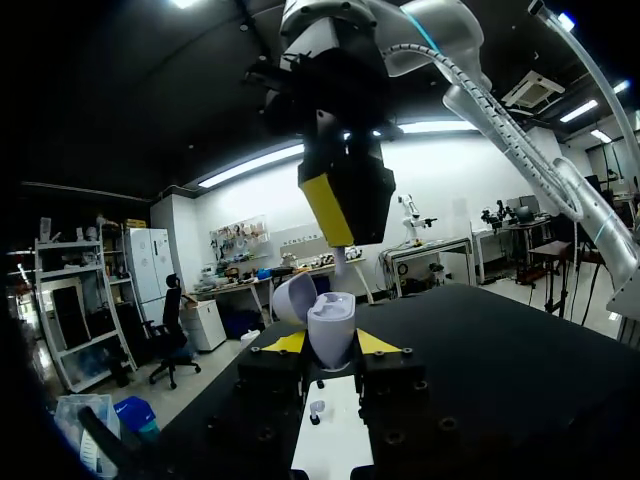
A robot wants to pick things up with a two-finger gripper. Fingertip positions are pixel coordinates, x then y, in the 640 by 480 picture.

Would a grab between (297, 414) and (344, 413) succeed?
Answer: Yes

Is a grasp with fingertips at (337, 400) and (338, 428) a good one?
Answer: No

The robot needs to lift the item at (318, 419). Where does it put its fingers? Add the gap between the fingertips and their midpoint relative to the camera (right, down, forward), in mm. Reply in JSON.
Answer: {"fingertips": [[305, 420], [334, 412]], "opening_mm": 39, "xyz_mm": [-18, 204, 202]}

